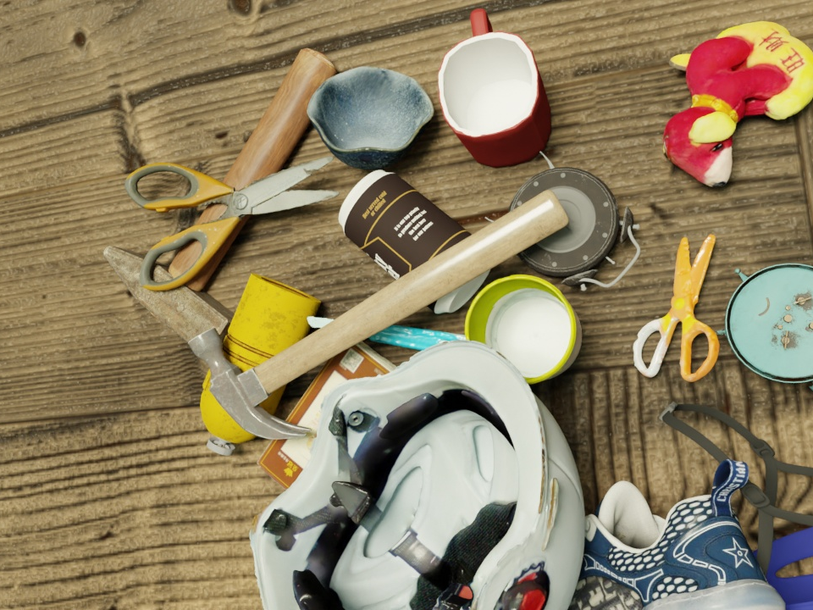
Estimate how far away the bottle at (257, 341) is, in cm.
72.0
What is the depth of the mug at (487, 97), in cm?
65.3
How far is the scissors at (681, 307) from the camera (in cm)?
63.1
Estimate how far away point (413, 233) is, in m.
0.642
